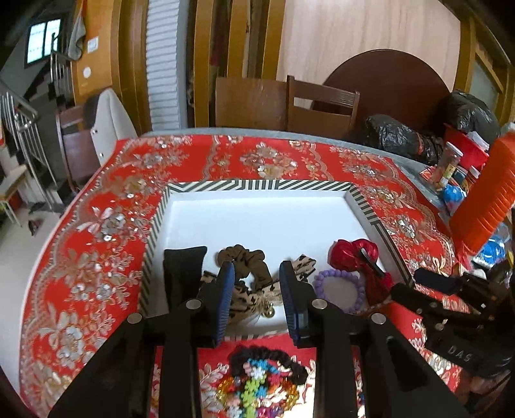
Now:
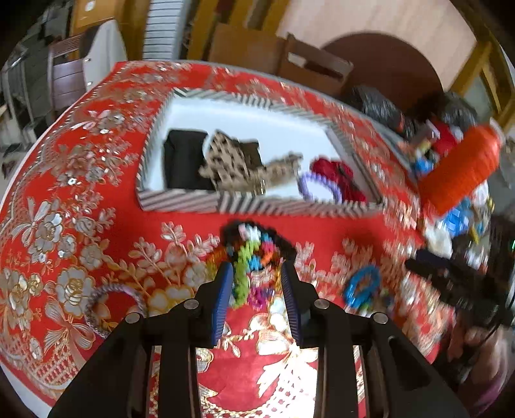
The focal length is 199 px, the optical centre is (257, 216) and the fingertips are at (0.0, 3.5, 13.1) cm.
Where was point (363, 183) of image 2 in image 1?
[389, 260]
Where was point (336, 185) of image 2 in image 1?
[358, 277]
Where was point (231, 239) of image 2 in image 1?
[238, 371]
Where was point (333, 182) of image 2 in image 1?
[354, 274]
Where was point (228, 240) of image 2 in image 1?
[235, 372]
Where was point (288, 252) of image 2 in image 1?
[296, 380]
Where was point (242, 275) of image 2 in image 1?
[249, 404]
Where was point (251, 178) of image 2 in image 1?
[257, 302]
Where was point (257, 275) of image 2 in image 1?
[266, 397]
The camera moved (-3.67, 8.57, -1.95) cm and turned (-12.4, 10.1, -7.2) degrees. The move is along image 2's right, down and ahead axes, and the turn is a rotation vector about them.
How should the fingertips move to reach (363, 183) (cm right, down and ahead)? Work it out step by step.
Same point in image 1: (389, 260)
Lens distortion: too large to triangulate
Depth by eye ≈ 30.6 cm
Right of the camera ≈ 18.3 cm
Down from the camera ≈ -5.7 cm
Offset = (right, down, depth) - fingertips = (18.3, -5.7, 30.6) - (0.0, 3.5, 13.1) = (18.3, -9.2, 17.5) cm
Between the fingers? no
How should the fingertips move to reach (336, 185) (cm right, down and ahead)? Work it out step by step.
Same point in image 1: (358, 277)
Lens distortion: too large to triangulate
Depth by eye ≈ 28.9 cm
Right of the camera ≈ 12.3 cm
Down from the camera ≈ -4.8 cm
Offset = (right, down, depth) - fingertips = (12.3, -4.8, 28.9) - (0.0, 3.5, 13.1) = (12.3, -8.3, 15.8) cm
Between the fingers? no
